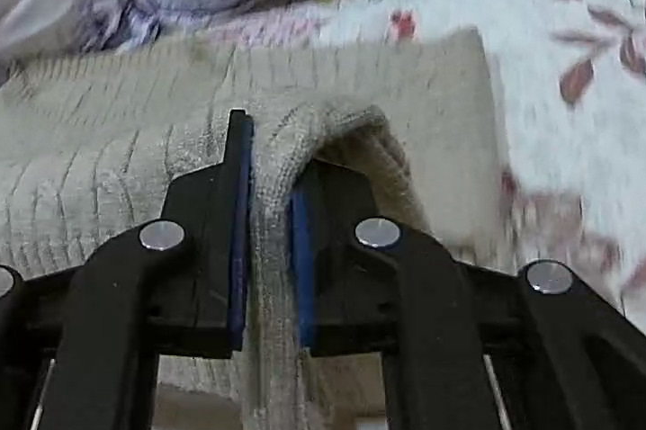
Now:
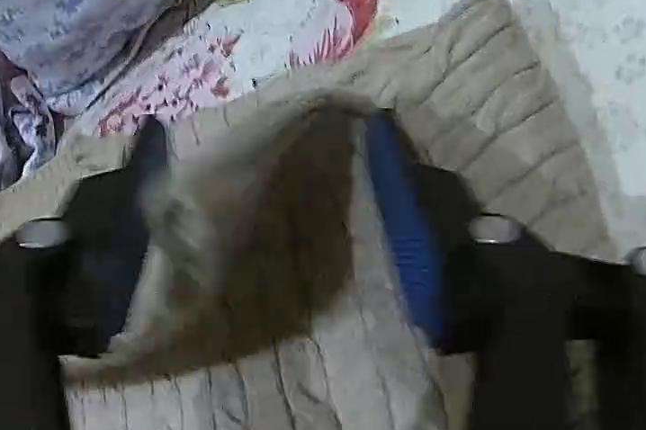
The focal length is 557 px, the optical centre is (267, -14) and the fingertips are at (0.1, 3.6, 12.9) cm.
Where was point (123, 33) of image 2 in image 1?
out of view
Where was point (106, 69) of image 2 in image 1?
[219, 10]
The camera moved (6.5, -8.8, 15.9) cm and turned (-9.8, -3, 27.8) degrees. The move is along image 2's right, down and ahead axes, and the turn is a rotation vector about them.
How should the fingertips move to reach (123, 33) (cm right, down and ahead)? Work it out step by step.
In image 1: out of view, so can't triangulate
Depth ≈ 27.2 cm
Right of the camera ≈ -7.2 cm
Down from the camera ≈ 2.4 cm
Offset = (right, down, depth) - fingertips = (-7.2, 2.4, 27.2) - (0.1, 3.6, 12.9) = (-7.3, -1.2, 14.3) cm
If I closed now, would that point be between the fingertips? no
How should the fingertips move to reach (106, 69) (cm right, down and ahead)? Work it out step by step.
In image 1: (219, 10)
Lens distortion: small
Without the rotation = (219, 10) rotated by (9.8, 3, -27.8) degrees = (241, -69)
Shift in y = -69 - 69 = -138 px
Pixels from centre = -69 - (-14) = -55 px
Depth = (focal length * move down - pixels from centre * move ahead) / shift = (557 * (-8.8) - (-55) * 15.9) / (-138) = (-4901.6 - (-874.5)) / (-138) = -4027.1 / (-138) = 29.2 cm
Right of the camera ≈ -8.8 cm
Down from the camera ≈ 4.5 cm
Offset = (right, down, depth) - fingertips = (-8.8, 4.5, 29.2) - (0.1, 3.6, 12.9) = (-8.9, 0.9, 16.3) cm
If I closed now, would that point be between the fingertips? no
